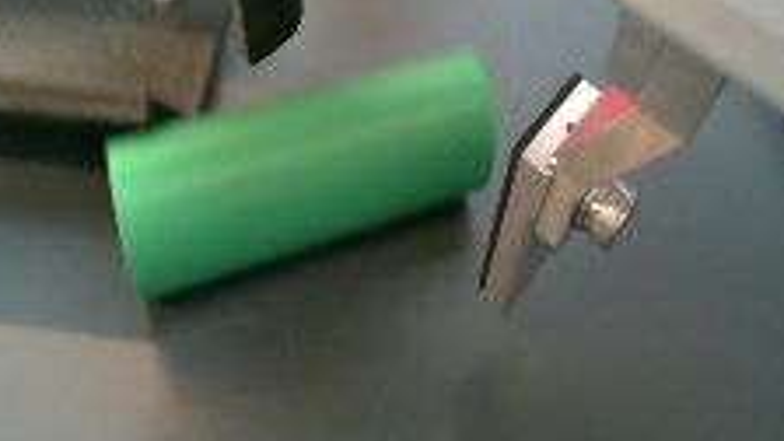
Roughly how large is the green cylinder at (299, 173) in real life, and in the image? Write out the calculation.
Physical span ≈ 9.8 cm
Opposite edges: (120, 221), (492, 122)
Apparent span = √((492 - 120)² + (221 - 122)²) = 385 px
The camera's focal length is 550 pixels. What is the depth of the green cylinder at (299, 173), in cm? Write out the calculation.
Distance from the camera = focal length · physical span / apparent span = 550 · 9.8 / 385 = 14.0 cm
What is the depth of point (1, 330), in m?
0.14
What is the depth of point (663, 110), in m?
0.09
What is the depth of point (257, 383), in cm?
14.0
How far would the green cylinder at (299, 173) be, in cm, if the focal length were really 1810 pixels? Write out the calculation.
Distance from the camera = focal length · physical span / apparent span = 1810 · 9.8 / 385 = 46.1 cm
